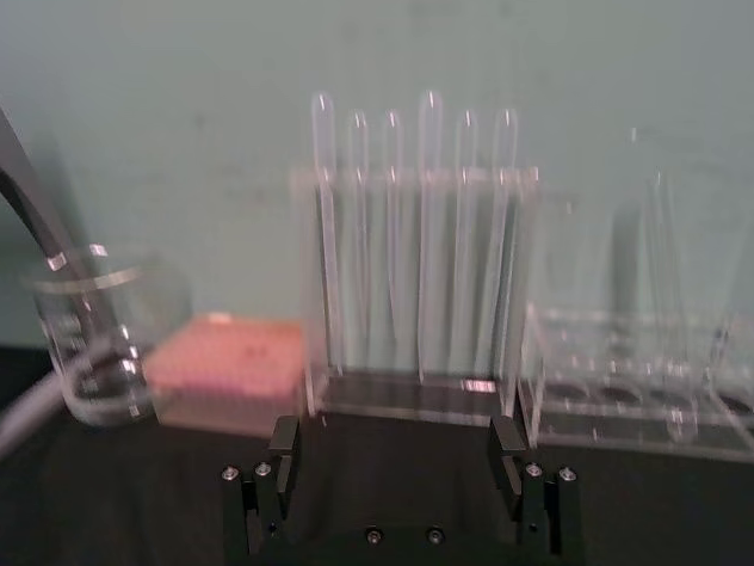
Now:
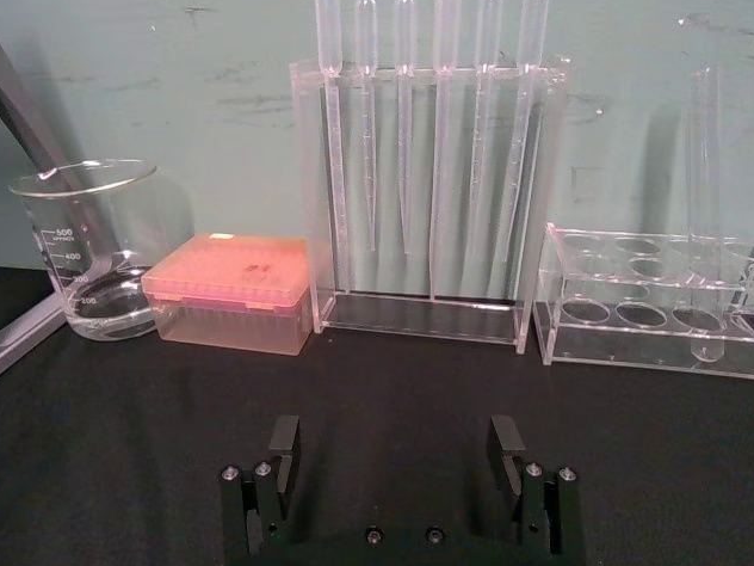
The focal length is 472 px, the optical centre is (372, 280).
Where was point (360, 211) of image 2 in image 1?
[353, 296]
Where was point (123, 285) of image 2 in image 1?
[122, 368]
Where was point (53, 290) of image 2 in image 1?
[51, 370]
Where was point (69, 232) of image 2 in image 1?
[75, 318]
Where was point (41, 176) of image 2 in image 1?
[51, 265]
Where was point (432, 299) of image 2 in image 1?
[421, 379]
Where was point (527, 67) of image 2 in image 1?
[502, 172]
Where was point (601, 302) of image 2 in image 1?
[580, 382]
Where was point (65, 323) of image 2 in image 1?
[63, 406]
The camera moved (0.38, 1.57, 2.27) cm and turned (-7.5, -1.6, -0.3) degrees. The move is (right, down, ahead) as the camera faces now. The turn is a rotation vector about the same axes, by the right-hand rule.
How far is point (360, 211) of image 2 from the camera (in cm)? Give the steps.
In image 1: (353, 296)
Lens distortion: small
Without the rotation = (353, 296) rotated by (7.5, 1.6, 0.3) degrees = (366, 234)
Shift in y = 234 − 211 = 23 px
Pixels from centre = 234 − 280 = -46 px
Depth = (focal length × move down − pixels from centre × move ahead) ÷ shift = (472 × 1.57 − (-46) × 2.27) ÷ 23 = (741.04 − (-104.42)) ÷ 23 = 845.46 ÷ 23 = 36.8 cm
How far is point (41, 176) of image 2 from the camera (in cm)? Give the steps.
In image 1: (51, 265)
Lens distortion: small
Without the rotation = (51, 265) rotated by (7.5, 1.6, 0.3) degrees = (66, 202)
Shift in y = 202 − 176 = 26 px
Pixels from centre = 202 − 280 = -78 px
Depth = (focal length × move down − pixels from centre × move ahead) ÷ shift = (472 × 1.57 − (-78) × 2.27) ÷ 26 = (741.04 − (-177.06)) ÷ 26 = 918.1 ÷ 26 = 35.3 cm
